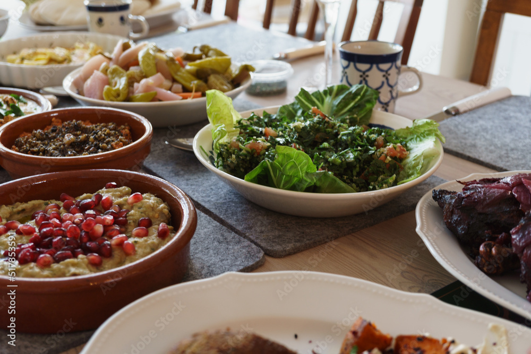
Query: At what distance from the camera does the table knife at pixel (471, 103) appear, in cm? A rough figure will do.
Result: ~100 cm
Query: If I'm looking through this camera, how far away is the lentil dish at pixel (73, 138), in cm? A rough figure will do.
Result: ~78 cm
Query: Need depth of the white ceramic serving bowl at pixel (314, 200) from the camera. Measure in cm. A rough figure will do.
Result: ~68 cm
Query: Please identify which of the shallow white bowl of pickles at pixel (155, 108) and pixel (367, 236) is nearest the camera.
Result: pixel (367, 236)
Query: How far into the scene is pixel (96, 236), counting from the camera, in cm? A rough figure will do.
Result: ~62 cm
